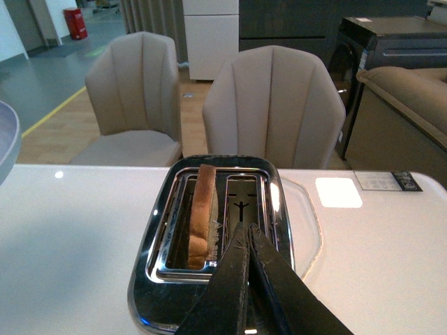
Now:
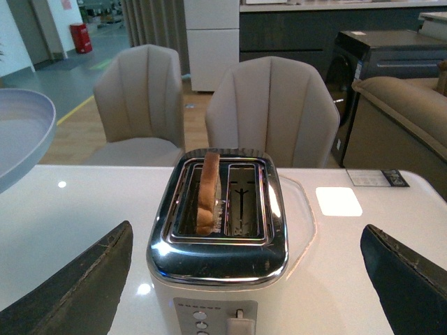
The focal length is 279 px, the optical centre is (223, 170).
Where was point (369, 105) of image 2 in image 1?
[374, 97]
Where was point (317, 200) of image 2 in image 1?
[322, 206]
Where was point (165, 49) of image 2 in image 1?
[160, 37]
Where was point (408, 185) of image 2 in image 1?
[420, 190]
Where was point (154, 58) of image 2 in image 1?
[148, 46]
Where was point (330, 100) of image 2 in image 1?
[335, 92]
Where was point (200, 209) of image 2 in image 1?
[192, 236]
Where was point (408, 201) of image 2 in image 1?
[420, 207]
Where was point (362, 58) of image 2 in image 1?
[368, 47]
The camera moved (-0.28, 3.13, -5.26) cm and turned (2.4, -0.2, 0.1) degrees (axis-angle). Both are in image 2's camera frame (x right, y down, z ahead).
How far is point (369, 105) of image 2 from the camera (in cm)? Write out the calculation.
Same point in image 1: (374, 97)
Lens distortion: small
Corrected for the turn = (374, 97) rotated by (-2.4, 0.2, -0.1) degrees = (374, 109)
Parallax in x = 374 - 369 = 5 px, too small to triangulate
Depth ~ 160.4 cm
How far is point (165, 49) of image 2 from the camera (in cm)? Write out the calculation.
Same point in image 1: (160, 37)
Lens distortion: small
Corrected for the turn = (160, 37) rotated by (-2.4, 0.2, -0.1) degrees = (162, 51)
Parallax in x = 162 - 165 = -3 px, too small to triangulate
Depth ~ 132.2 cm
